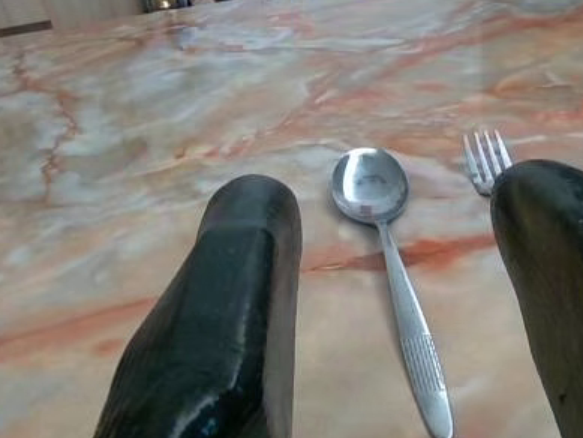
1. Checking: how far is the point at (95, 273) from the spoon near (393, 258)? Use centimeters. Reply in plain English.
In the real scene, the point at (95, 273) and the spoon near (393, 258) are separated by 13.6 centimeters, point to point.
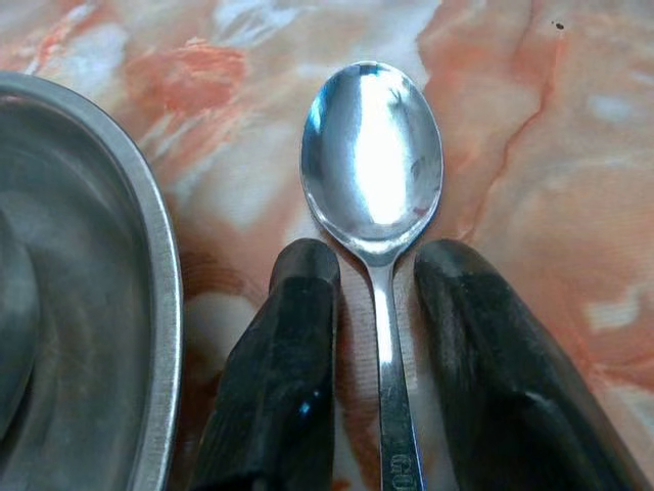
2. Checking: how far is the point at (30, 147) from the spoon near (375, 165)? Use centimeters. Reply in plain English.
In the real scene, the point at (30, 147) and the spoon near (375, 165) are separated by 9.6 centimeters, point to point.
